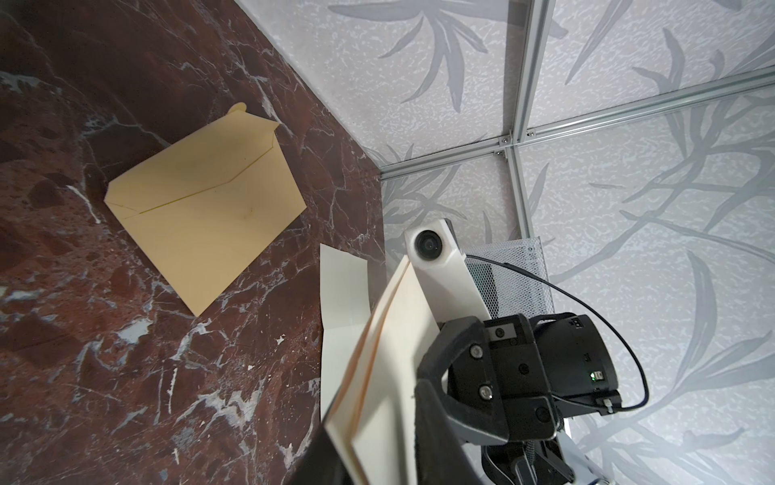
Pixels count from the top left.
In gripper-forward terms, how far away is the matte tan manila envelope near (208, 201) from the tips?
Answer: approx. 20.0 cm
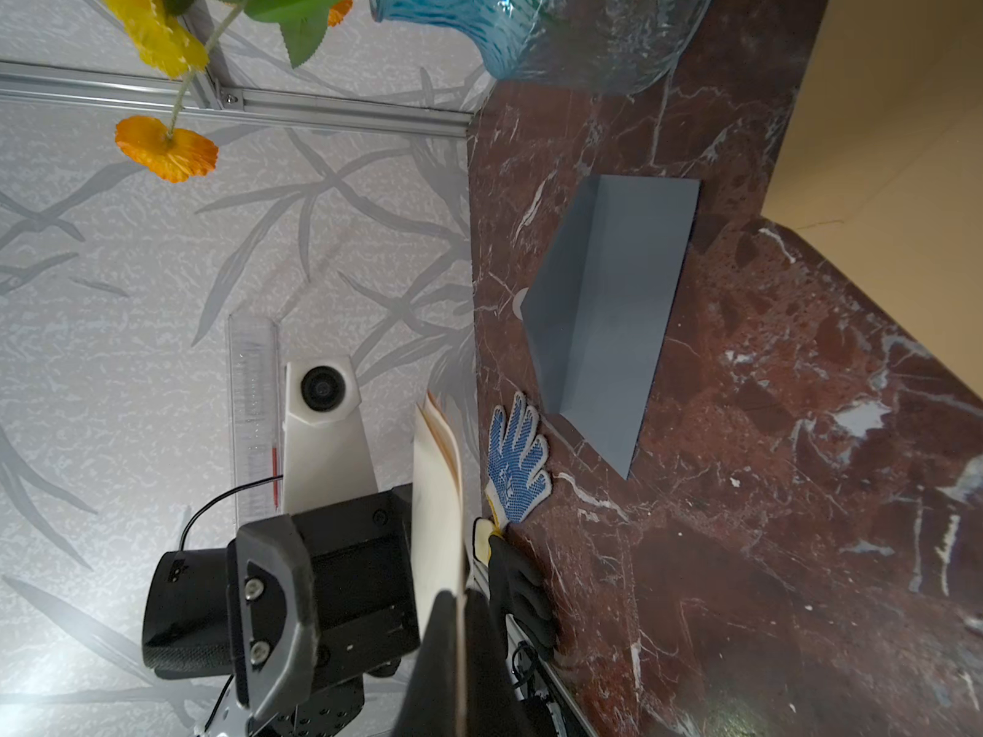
In gripper-forward terms, how far away is the grey envelope near (595, 308) from the tips?
Answer: approx. 30.1 cm
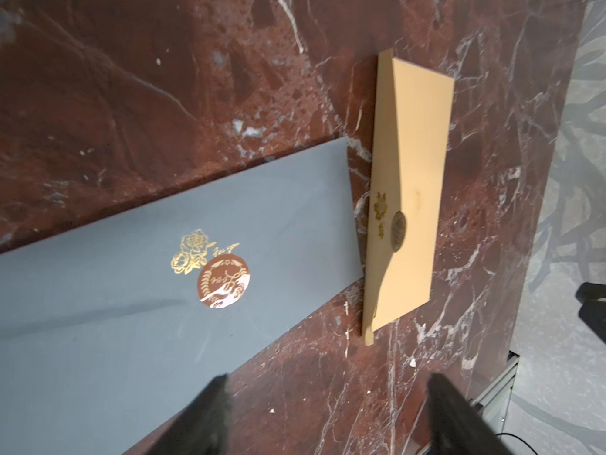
In gripper-forward terms, how far away is the grey envelope near (70, 343) from the tips?
Answer: approx. 2.9 cm
